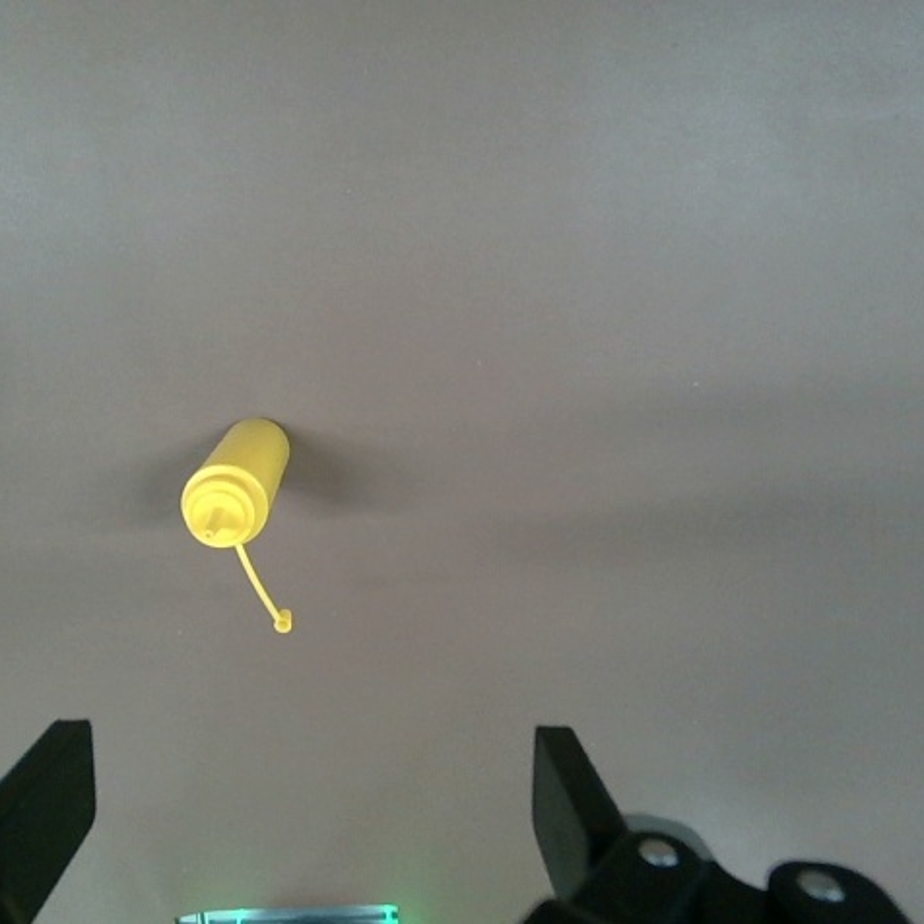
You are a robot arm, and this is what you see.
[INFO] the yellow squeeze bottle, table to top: 149 mm
